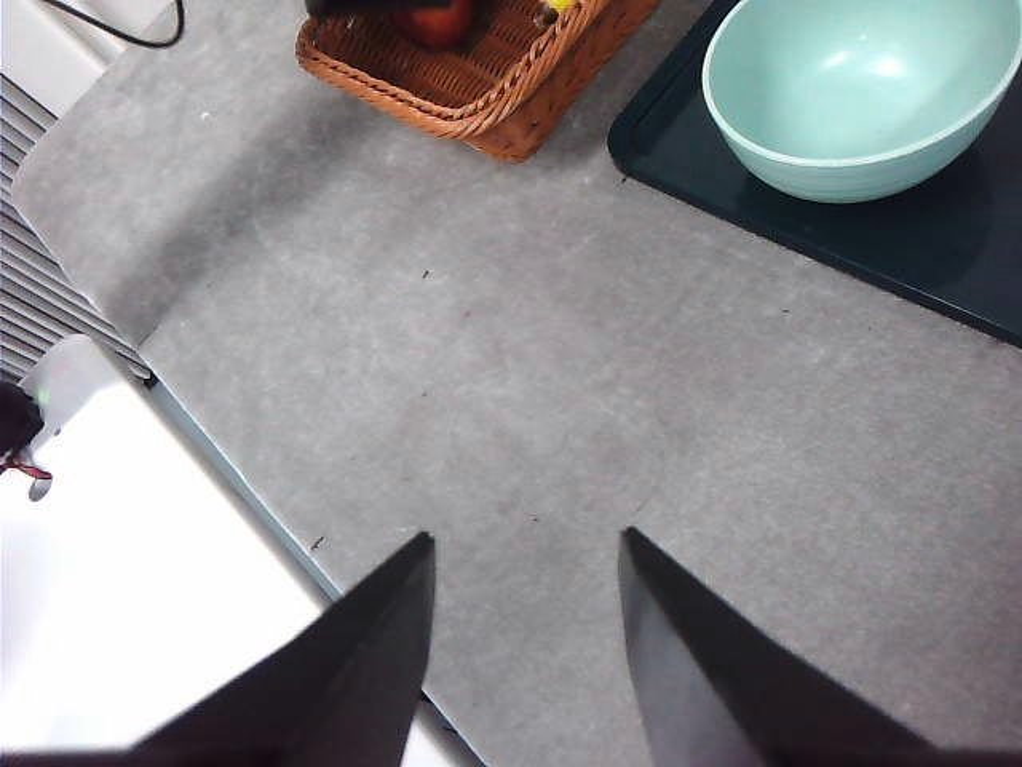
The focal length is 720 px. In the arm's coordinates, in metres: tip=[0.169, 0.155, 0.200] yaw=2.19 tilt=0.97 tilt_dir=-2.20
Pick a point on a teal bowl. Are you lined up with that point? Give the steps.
Teal bowl: pixel (842, 99)
Where the gripper would land if it went straight down: (723, 692)
Error right in the picture ~ 0.093 m
Error up in the picture ~ 0.256 m
Picture right, in the arm's axes = (cos(yaw), sin(yaw)) = (cos(2.19), sin(2.19)) = (-0.580, 0.814)
Picture up, in the arm's axes = (-sin(yaw), cos(yaw)) = (-0.814, -0.580)
Move = error right * picture right + error up * picture up = 0.093 * (-0.580, 0.814) + 0.256 * (-0.814, -0.580) = (-0.262, -0.073) m
Goal = tip + move = (0.169, 0.155) + (-0.262, -0.073) = (-0.093, 0.082) m
Length of the move = sqrt((-0.262)**2 + (-0.073)**2) = 0.272 m
Lined up (within 0.02 m)? 0.272 >= 0.02, so no
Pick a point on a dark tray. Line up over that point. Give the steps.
Dark tray: pixel (938, 243)
Where the gripper would land if it went straight down: (723, 692)
Error right in the picture ~ 0.112 m
Error up in the picture ~ 0.167 m
Picture right, in the arm's axes = (cos(yaw), sin(yaw)) = (cos(2.19), sin(2.19)) = (-0.580, 0.814)
Picture up, in the arm's axes = (-sin(yaw), cos(yaw)) = (-0.814, -0.580)
Move = error right * picture right + error up * picture up = 0.112 * (-0.580, 0.814) + 0.167 * (-0.814, -0.580) = (-0.201, -0.006) m
Goal = tip + move = (0.169, 0.155) + (-0.201, -0.006) = (-0.032, 0.149) m
Length of the move = sqrt((-0.201)**2 + (-0.006)**2) = 0.201 m
Lined up to begin with (within 0.02 m)? 0.201 >= 0.02, so no
